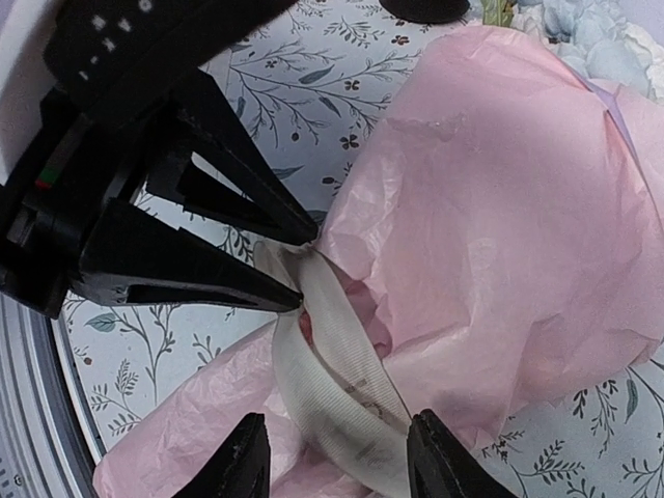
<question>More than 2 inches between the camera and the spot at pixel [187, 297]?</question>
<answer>yes</answer>
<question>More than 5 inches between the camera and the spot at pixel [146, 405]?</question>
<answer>yes</answer>
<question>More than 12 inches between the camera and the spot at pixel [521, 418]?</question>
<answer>no</answer>
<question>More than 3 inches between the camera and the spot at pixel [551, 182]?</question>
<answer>yes</answer>
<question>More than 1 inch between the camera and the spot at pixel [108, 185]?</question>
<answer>yes</answer>
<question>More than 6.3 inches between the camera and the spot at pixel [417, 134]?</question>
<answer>no</answer>
